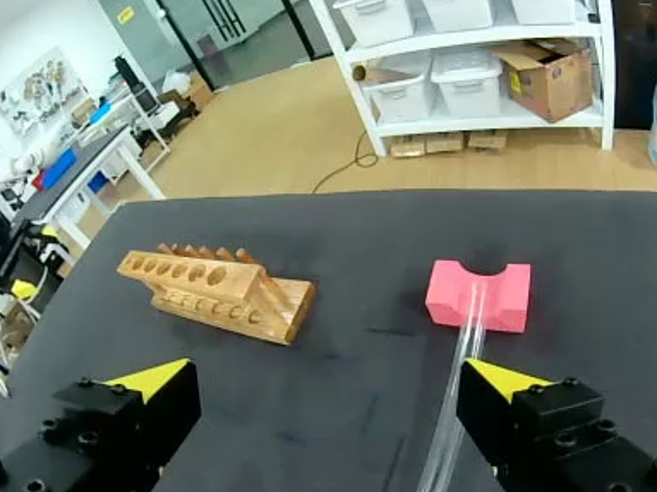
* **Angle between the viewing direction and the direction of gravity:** 47°
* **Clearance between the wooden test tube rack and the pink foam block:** 123mm
